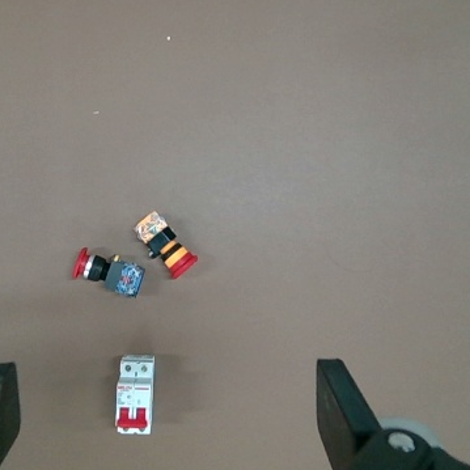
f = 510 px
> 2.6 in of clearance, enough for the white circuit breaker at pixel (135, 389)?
yes
